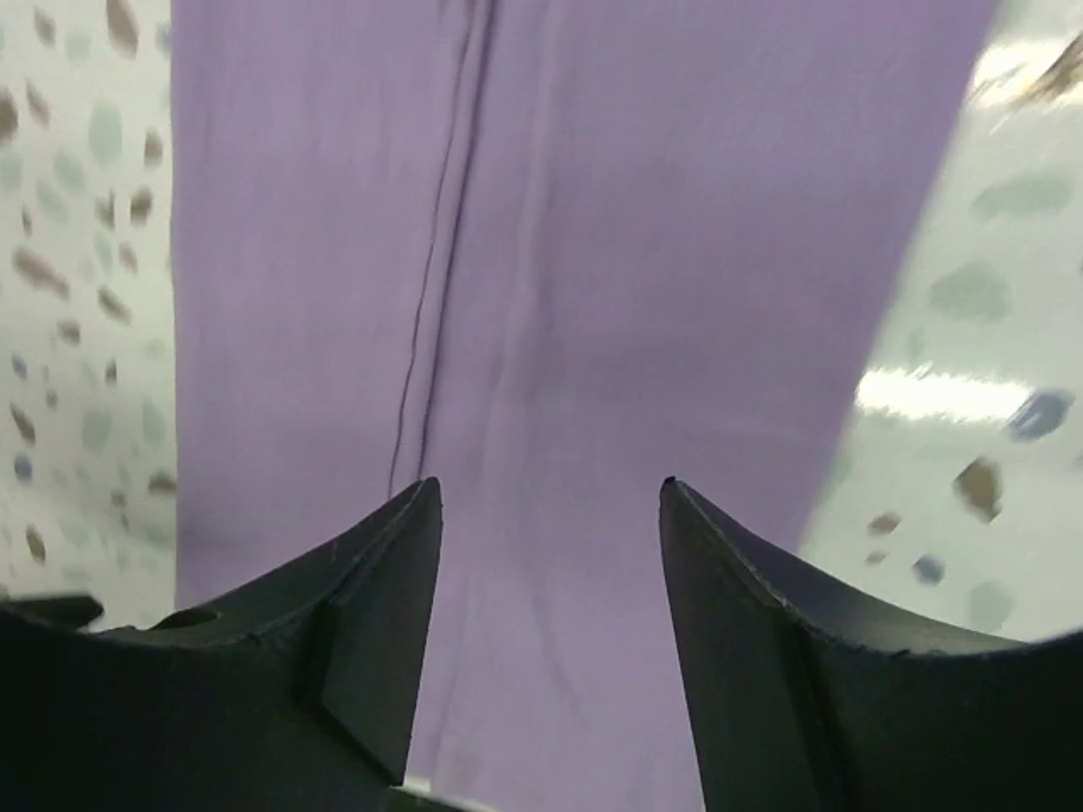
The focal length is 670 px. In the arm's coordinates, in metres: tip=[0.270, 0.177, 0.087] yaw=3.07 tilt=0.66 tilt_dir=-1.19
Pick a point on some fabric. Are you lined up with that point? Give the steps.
Fabric: at (682, 195)
Where the gripper would land, going straight down: (625, 406)
Error right in the picture ≈ 0.015 m
Error up in the picture ≈ 0.065 m
Picture right, in the arm's axes = (cos(yaw), sin(yaw)) = (cos(3.07), sin(3.07)) = (-0.997, 0.072)
Picture up, in the arm's axes = (-sin(yaw), cos(yaw)) = (-0.072, -0.997)
Move = error right * picture right + error up * picture up = 0.015 * (-0.997, 0.072) + 0.065 * (-0.072, -0.997) = (-0.020, -0.064) m
Goal = tip + move = (0.270, 0.177) + (-0.020, -0.064) = (0.250, 0.113) m
Length of the move = sqrt((-0.020)^2 + (-0.064)^2) = 0.067 m
Lined up (within 0.02 m)? 0.067 >= 0.02, so no
